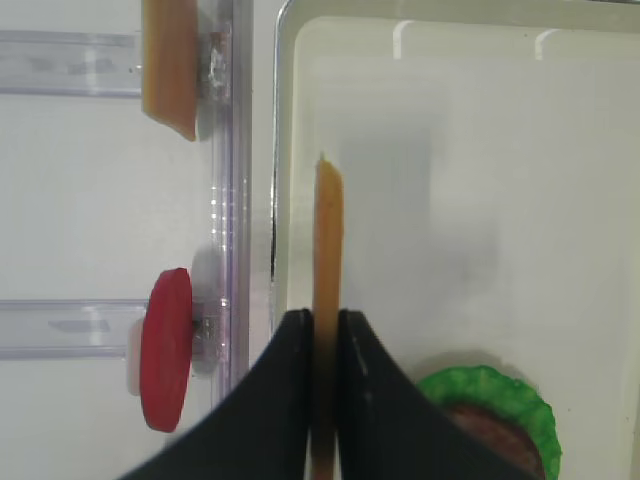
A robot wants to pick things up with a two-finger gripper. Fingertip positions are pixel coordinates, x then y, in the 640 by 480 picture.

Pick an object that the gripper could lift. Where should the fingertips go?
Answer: [[133, 347], [200, 344]]

